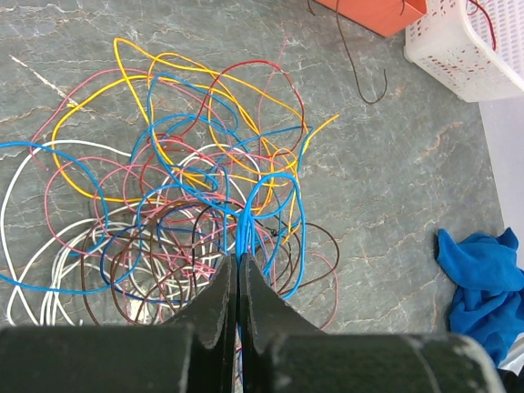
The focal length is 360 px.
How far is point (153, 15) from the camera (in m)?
0.32
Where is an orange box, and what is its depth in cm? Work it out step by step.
Location: (378, 15)
Edges: (348, 18), (418, 18)
Size in pixels = 418 - 348 = 70 px
True size ~ 9.6 cm
Distance from the camera = focal length * true size / size in pixels = 360 * 9.6 / 70 = 49.4 cm
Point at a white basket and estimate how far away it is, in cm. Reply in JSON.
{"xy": [449, 41], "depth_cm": 47.4}
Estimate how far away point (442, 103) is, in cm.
59.3
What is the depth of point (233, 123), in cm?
35.0
